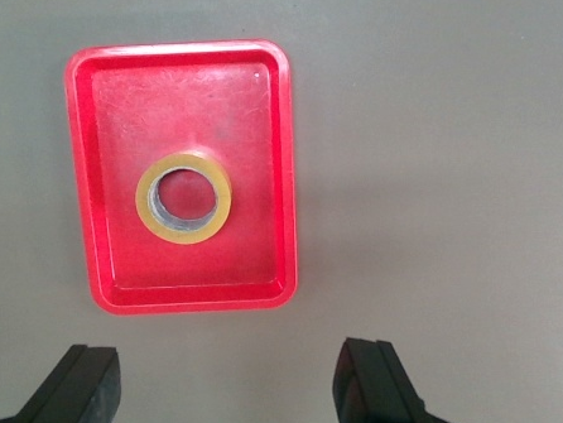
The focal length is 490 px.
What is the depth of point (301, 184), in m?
0.627
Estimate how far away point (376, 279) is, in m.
0.653
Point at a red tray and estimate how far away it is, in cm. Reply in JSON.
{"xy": [114, 144], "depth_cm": 61.3}
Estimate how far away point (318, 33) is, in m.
0.587
